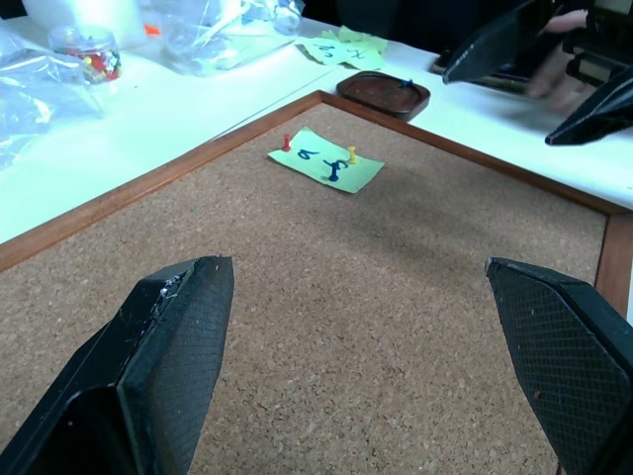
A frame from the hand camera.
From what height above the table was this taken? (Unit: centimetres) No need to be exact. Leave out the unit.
17
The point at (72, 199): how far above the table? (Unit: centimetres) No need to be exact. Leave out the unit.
0
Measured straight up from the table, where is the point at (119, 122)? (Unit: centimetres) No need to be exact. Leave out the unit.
0
